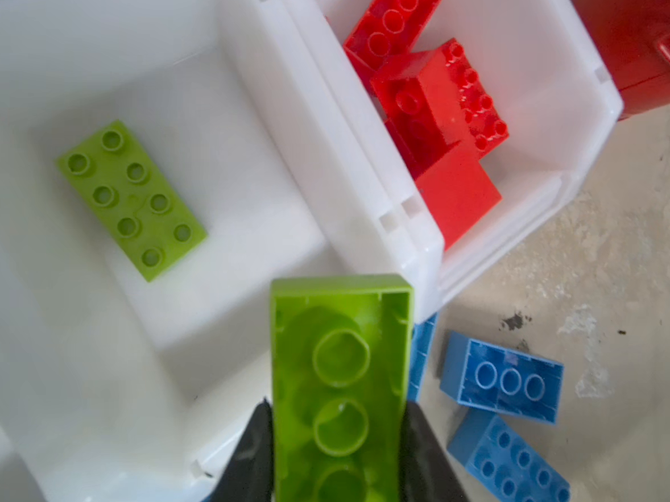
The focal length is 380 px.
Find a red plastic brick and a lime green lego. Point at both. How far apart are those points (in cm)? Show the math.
Red plastic brick: pixel (395, 19), depth ≈ 21.1 cm
Lime green lego: pixel (342, 322), depth ≈ 8.3 cm
Offset across the image ≈ 12.2 cm
Depth offset = 21.1 - 8.3 = 12.8 cm
Straight-line distance = sqrt(offset across the image^2 + depth offset^2) = sqrt(12.2^2 + 12.8^2) = 17.7 cm
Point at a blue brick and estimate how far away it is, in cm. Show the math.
Position in the image: (489, 447)
Edges: (491, 491), (532, 449)
Apparent size = sqrt((532 - 491)^2 + (491 - 449)^2) = 59 px
Physical size ≈ 3.1 cm
Distance from the camera = focal length * physical size / apparent size = 380 * 3.1 / 59 = 20.0 cm
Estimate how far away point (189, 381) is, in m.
0.19
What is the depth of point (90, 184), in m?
0.17
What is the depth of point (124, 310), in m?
0.17
